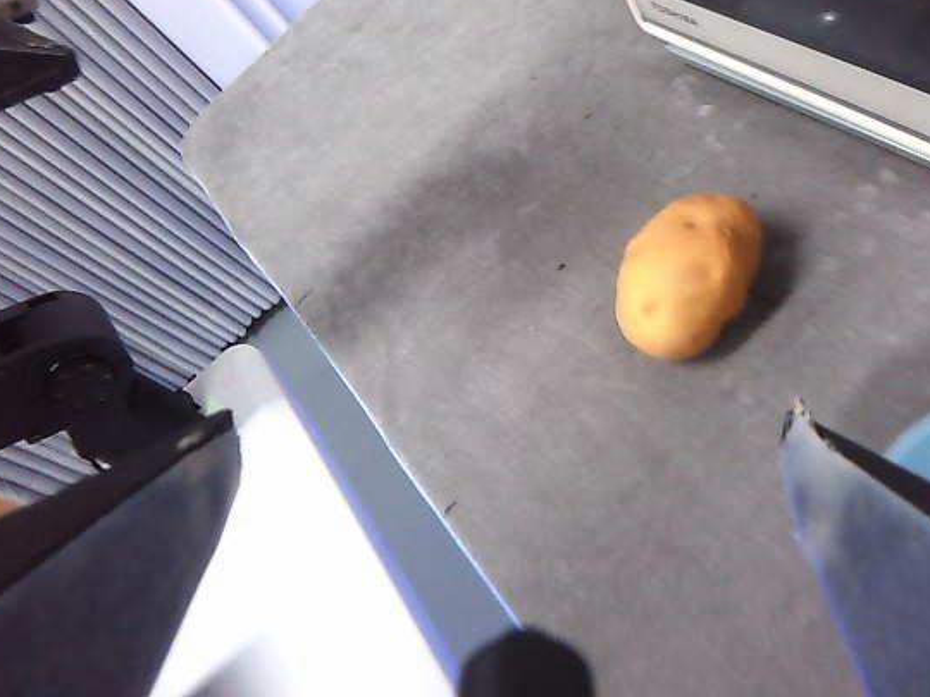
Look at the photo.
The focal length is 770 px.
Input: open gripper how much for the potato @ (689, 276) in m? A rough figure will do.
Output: 0.07m
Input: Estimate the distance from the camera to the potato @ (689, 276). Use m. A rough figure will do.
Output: 0.38m
